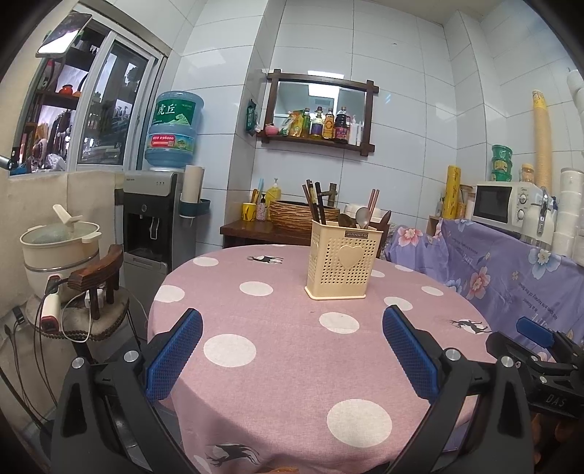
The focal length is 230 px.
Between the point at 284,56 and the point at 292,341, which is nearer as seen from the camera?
the point at 292,341

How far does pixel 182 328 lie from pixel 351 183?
1449 mm

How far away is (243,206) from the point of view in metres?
1.325

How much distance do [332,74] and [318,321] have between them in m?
1.599

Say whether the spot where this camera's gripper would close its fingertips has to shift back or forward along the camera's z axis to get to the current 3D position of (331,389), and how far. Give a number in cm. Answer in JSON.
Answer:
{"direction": "forward", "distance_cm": 8.6}

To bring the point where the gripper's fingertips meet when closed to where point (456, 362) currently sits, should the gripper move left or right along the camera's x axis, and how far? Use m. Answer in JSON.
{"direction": "right", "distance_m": 0.060}

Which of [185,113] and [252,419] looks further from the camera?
[185,113]

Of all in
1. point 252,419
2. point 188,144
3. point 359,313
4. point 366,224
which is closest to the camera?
point 252,419

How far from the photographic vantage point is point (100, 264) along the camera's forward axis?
37.1 centimetres

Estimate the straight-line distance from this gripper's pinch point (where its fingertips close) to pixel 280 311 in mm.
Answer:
267

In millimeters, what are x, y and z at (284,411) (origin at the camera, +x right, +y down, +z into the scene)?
(-8, 169, 181)

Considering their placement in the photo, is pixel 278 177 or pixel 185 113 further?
pixel 278 177

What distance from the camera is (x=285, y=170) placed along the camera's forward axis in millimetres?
1416

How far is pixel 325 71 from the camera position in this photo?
4.010 ft

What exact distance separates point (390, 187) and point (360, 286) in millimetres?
1151

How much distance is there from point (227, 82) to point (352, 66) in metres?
0.914

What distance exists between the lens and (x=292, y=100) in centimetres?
131.0

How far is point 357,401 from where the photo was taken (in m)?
0.197

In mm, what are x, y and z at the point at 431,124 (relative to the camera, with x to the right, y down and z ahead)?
(1008, -874, 1228)

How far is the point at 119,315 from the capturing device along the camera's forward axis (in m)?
0.428

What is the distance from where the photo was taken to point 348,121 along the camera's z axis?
122.2 cm

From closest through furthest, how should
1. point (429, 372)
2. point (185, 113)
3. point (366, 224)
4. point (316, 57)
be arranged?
1. point (429, 372)
2. point (366, 224)
3. point (185, 113)
4. point (316, 57)

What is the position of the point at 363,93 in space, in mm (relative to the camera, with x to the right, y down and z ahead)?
(491, -1055, 1241)

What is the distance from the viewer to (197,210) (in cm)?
92.7

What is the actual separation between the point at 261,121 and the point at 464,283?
5.093ft

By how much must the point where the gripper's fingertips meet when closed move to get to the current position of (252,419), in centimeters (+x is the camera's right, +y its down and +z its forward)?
(-3.9, 13.3, 3.5)

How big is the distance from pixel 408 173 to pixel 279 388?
1535 millimetres
